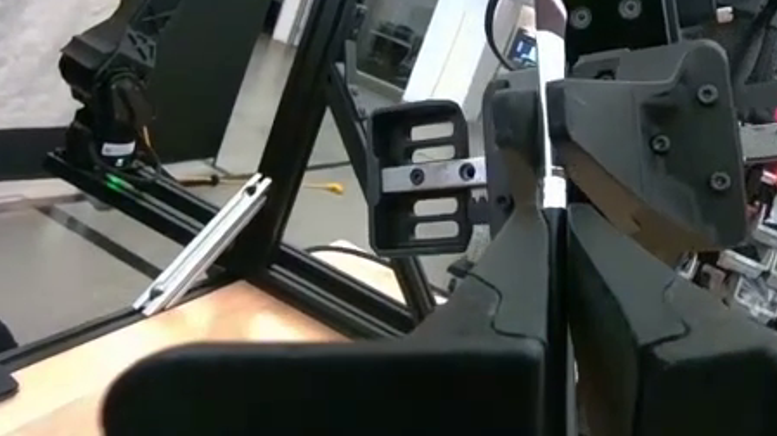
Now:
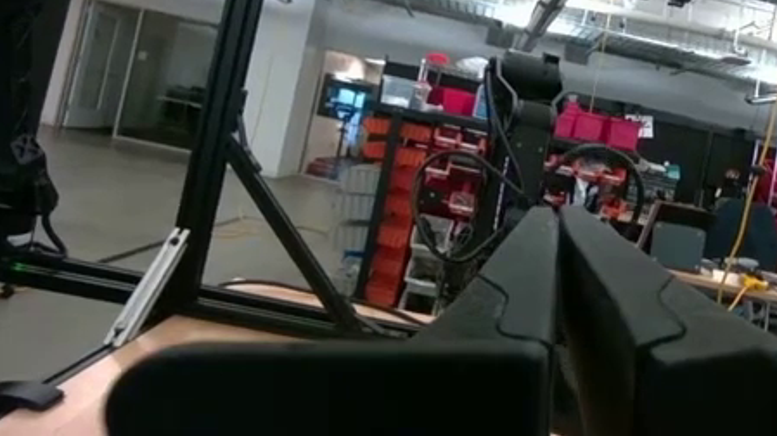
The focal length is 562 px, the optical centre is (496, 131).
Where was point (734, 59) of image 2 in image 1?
out of view
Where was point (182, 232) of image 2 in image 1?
[263, 181]
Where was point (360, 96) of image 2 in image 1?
hidden
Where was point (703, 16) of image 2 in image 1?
out of view
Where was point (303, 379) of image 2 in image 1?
on the gripper
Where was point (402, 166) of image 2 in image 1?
hidden
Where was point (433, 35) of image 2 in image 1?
hidden
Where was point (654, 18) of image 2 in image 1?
out of view
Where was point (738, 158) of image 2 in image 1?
out of view
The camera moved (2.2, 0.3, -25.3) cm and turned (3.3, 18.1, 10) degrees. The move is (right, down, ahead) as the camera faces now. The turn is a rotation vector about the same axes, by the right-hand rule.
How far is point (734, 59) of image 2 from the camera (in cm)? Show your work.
Match in image 1: out of view, so can't triangulate
Estimated depth: about 496.8 cm
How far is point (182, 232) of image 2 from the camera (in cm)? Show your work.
Match in image 1: (263, 181)
Lens distortion: small
With the camera's turn undone = (263, 181) rotated by (-3.3, -18.1, -10) degrees = (31, 295)
Disparity in x = 31 - 182 = -151 px
Pixels from centre = 31 - 496 = -465 px
Depth = (focal length * move right - pixels from centre * move ahead) / disparity = (562 * 2.2 - (-465) * (-25.3)) / (-151) = (1236.4 - 11764.5) / (-151) = -10528.1 / (-151) = 69.7 cm
